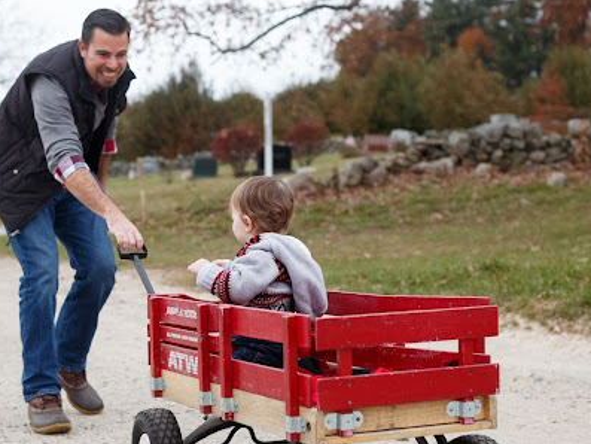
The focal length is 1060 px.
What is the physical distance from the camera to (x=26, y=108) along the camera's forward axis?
547 cm

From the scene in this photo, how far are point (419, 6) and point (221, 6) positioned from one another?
17.8 ft

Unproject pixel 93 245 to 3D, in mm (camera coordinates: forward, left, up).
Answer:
(5756, 1109, -126)

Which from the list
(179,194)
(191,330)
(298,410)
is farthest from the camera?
(179,194)

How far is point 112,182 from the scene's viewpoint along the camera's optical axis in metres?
36.5

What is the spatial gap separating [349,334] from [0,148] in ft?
9.23

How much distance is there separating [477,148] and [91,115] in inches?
634

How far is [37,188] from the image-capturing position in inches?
217

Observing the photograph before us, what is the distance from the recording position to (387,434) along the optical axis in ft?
11.5

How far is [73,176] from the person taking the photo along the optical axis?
506cm

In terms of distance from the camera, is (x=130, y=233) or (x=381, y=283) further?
(x=381, y=283)

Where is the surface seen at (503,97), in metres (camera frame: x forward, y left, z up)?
(39.68, -7.73, 4.61)

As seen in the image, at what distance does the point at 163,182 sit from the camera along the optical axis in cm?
3203

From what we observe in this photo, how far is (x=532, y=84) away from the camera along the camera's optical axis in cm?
4611

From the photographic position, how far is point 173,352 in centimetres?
438

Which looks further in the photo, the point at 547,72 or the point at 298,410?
the point at 547,72

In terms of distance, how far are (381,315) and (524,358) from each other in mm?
4123

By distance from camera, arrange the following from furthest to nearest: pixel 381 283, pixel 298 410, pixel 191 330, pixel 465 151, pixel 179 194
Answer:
pixel 179 194 → pixel 465 151 → pixel 381 283 → pixel 191 330 → pixel 298 410

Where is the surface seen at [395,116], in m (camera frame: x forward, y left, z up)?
(35.68, -3.34, 3.52)

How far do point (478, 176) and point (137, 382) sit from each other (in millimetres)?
13862

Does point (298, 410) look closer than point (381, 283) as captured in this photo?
Yes

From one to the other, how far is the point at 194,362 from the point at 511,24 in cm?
5714

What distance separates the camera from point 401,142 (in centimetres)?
2466
